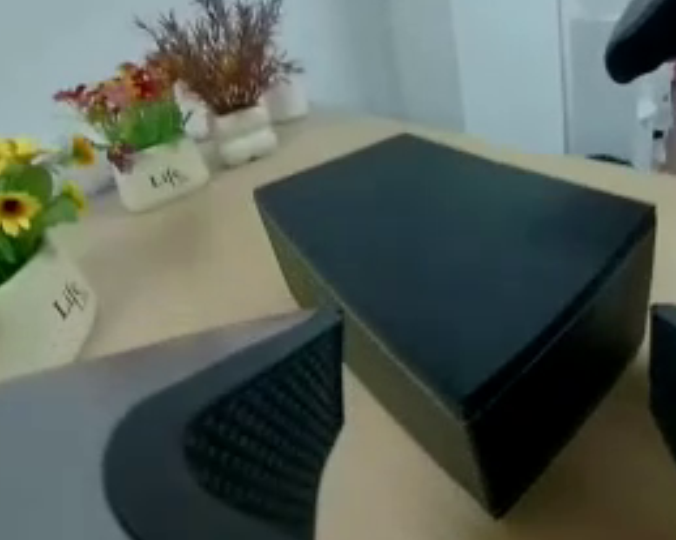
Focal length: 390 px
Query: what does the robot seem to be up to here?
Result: it seems to be lining up to grab or let go of a dark box on the table.
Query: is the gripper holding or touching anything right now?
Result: its jaws are open on either side of a black box, but it doesn't look like it has a firm grip on it.
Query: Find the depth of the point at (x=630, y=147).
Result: Looks like 110.7cm.
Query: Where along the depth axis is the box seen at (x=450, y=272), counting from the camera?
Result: The camera is 15.0cm from the box seen at (x=450, y=272).
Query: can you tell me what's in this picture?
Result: a black box sits on a light tan tabletop between dark gripper jaws, with potted flowers and a reddish-brown plant in pale pots off to the left.
